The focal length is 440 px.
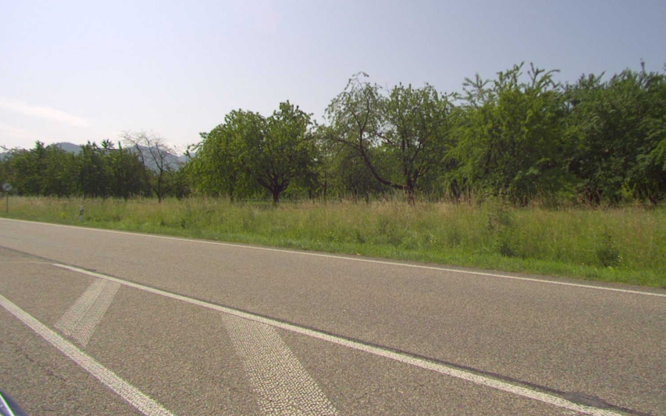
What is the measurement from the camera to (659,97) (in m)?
21.1

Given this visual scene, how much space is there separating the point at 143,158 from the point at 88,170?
6.86 meters

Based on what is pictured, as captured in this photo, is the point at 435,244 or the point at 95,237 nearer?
the point at 435,244

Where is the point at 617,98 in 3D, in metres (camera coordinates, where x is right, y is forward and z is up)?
(13.85, 20.61, 5.16)

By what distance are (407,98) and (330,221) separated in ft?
48.4

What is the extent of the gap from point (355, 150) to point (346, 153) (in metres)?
0.64

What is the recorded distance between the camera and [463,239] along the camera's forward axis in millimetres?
11327

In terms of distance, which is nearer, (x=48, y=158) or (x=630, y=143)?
(x=630, y=143)

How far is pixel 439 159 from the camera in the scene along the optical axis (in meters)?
26.0

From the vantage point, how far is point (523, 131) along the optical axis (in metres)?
20.1

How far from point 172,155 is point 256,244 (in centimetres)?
5519

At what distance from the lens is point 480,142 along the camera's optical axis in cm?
1888

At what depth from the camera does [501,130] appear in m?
18.7

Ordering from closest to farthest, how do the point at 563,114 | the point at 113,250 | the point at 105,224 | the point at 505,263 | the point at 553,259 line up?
the point at 505,263 < the point at 553,259 < the point at 113,250 < the point at 105,224 < the point at 563,114

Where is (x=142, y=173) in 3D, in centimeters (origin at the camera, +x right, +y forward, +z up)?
(-2877, 6889, 517)

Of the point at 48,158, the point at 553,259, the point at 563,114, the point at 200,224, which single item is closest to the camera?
the point at 553,259

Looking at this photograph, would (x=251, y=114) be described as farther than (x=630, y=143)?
Yes

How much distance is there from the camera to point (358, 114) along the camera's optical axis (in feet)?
90.1

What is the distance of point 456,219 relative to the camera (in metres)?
11.9

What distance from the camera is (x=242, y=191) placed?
105ft

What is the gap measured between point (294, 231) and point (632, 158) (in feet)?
54.1

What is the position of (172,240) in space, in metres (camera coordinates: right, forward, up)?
(-5.21, 14.93, -1.02)

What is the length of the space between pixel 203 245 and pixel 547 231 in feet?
30.6
